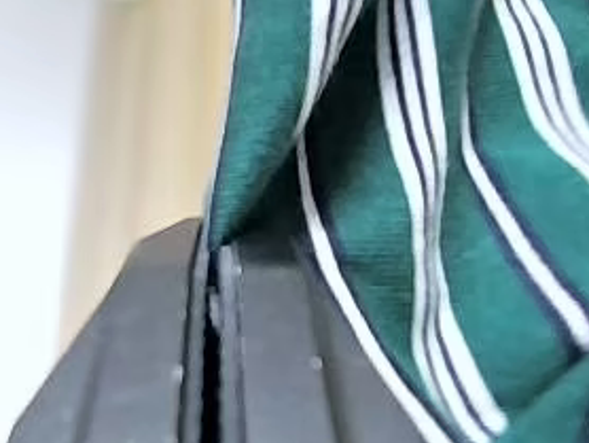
Operator: Please verify whether the lens is less than 80 mm from the spot at pixel (494,3). Return a boolean.
Robot: False
Operator: depth of the spot at pixel (75,344)
Robot: 66 mm.
Operator: which of the T-shirt at (534,96) and the spot at pixel (238,418) does the camera see from farther away
Robot: The T-shirt at (534,96).
Operator: How much is the distance from the spot at pixel (238,418) to the spot at pixel (333,321)?
Robot: 15 mm.
Operator: Tell me how far into the scene the spot at pixel (382,378) sits, measured from the camera.
Robot: 66 mm.
Operator: What's the camera's distance to the spot at pixel (333,321)?
Robot: 72 mm.
